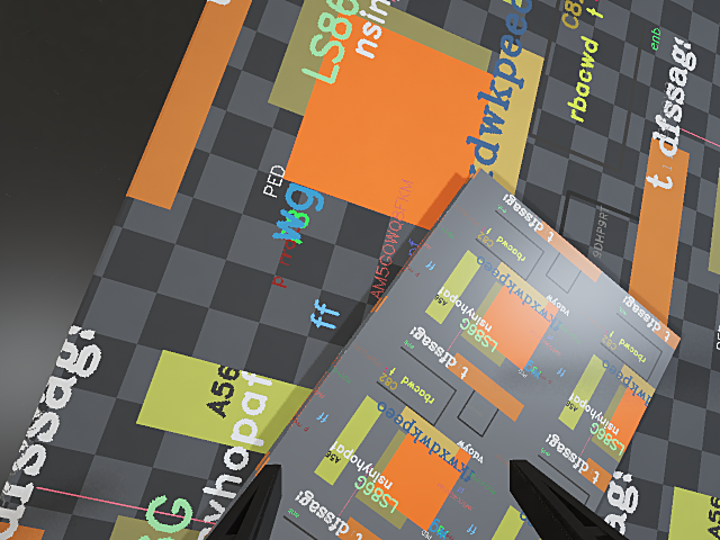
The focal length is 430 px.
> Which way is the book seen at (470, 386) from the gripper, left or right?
Right
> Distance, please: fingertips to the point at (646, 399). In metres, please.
0.184 metres
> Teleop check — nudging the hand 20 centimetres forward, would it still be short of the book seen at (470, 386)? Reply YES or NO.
NO
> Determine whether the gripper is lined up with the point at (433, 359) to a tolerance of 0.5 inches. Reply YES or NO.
NO
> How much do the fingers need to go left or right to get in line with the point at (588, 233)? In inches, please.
4.8 inches right
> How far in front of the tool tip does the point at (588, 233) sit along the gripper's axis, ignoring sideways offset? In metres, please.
0.137 metres
